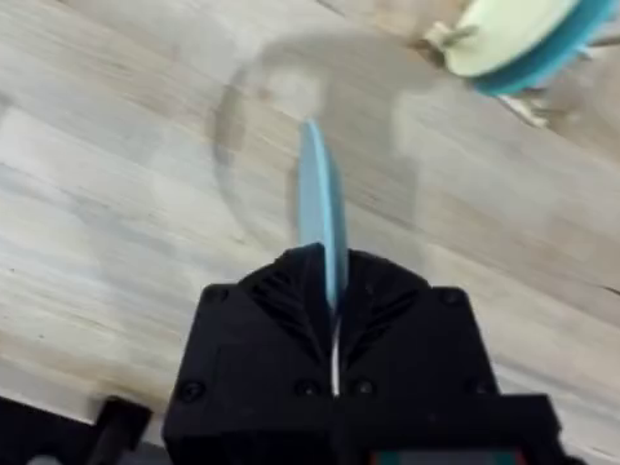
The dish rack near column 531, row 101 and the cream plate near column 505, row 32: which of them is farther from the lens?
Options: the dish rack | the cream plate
the dish rack
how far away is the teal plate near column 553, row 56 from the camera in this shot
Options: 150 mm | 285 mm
285 mm
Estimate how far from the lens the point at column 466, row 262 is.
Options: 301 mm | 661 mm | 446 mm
446 mm
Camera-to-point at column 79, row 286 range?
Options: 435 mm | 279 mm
435 mm
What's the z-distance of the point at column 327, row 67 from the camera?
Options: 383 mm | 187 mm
383 mm
